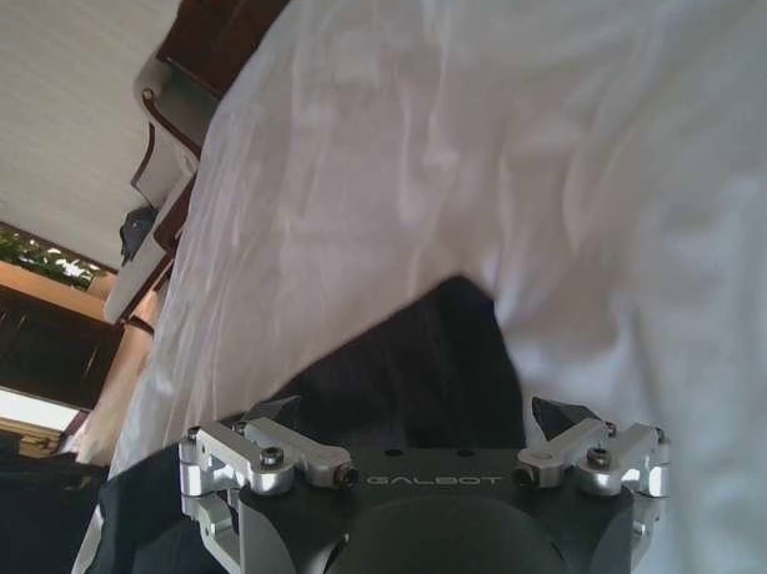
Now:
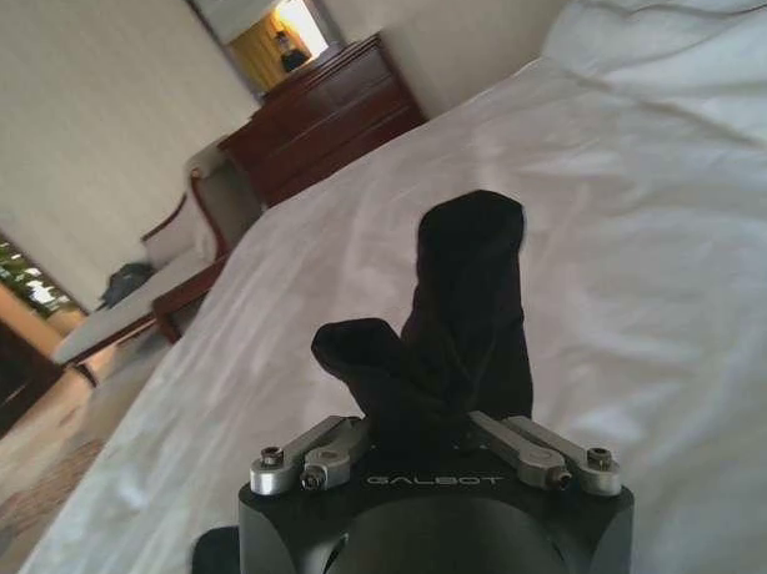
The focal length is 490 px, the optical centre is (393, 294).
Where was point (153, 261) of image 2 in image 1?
[151, 201]
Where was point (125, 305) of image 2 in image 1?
[144, 251]
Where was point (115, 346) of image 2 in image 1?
[154, 291]
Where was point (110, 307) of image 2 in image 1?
[132, 258]
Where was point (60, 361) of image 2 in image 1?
[113, 319]
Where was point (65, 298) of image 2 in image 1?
[93, 266]
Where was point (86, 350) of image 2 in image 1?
[130, 302]
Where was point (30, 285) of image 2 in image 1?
[58, 263]
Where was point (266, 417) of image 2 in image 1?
[248, 279]
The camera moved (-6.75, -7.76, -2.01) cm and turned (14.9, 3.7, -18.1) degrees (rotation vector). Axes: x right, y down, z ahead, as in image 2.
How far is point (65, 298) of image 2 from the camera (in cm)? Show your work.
In image 1: (93, 266)
Lens distortion: small
With the camera's turn undone = (93, 266) rotated by (-14.9, -3.7, 18.1) degrees = (55, 293)
Parallax in x = 55 - 65 = -10 px
Pixels from centre = 55 - 393 = -338 px
Depth = (focal length × move right - pixels from centre × move ahead) / parallax = (490 × (-6.75) - (-338) × (-2.01)) / (-10) = (-3307.5 - 679.38) / (-10) = -3986.88 / (-10) = 398.7 cm
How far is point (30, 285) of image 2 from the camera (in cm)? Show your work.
In image 1: (58, 263)
Lens distortion: small
With the camera's turn undone = (58, 263) rotated by (-14.9, -3.7, 18.1) degrees = (21, 278)
Parallax in x = 21 - 30 = -9 px, too small to triangulate
Depth ≈ 456.4 cm
